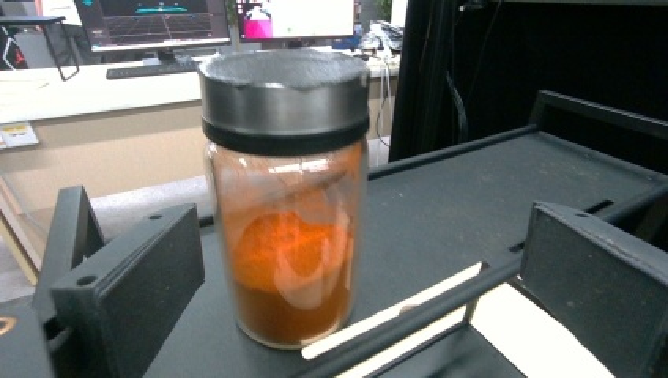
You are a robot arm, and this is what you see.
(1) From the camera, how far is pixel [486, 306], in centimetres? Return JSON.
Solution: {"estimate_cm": 56.5}
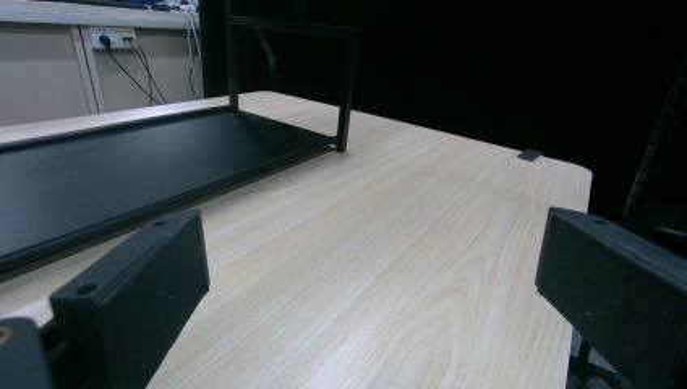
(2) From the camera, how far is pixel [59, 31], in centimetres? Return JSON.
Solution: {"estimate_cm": 131.5}
